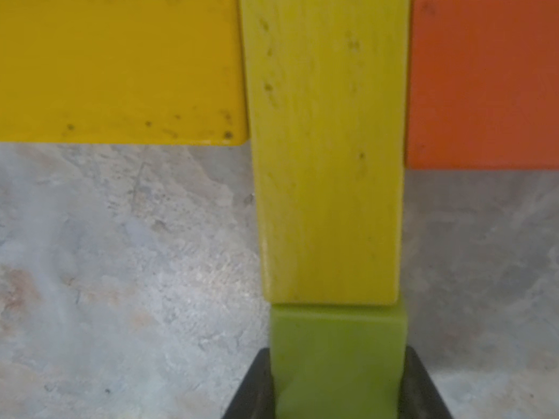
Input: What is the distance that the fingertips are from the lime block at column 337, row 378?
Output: Approx. 18 millimeters
